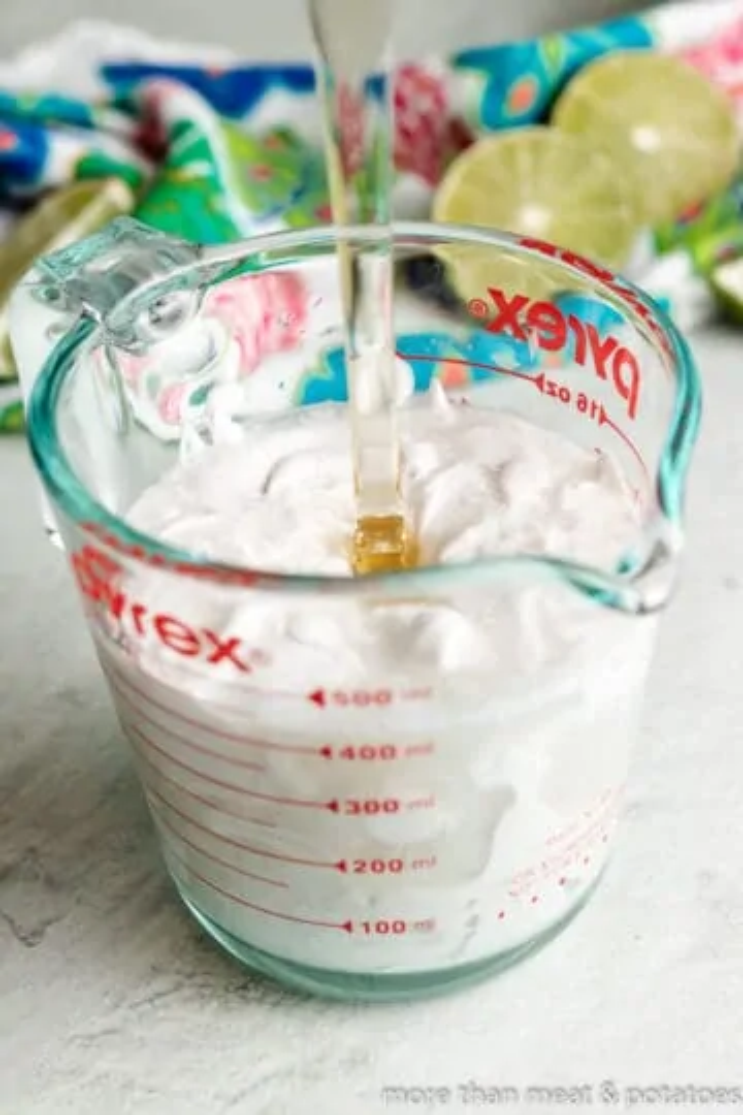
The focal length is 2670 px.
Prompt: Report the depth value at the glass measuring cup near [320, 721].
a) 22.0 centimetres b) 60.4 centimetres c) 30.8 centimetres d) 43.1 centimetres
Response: d

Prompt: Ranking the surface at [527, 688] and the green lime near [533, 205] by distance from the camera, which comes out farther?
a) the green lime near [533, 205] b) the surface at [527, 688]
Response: a

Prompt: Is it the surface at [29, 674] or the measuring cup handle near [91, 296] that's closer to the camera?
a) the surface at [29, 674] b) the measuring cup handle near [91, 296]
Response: b

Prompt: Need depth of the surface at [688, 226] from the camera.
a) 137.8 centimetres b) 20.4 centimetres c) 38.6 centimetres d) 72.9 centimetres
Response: d

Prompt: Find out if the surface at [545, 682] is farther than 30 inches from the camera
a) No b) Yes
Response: a

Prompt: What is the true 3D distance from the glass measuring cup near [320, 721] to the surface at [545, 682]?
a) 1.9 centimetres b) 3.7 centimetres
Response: b

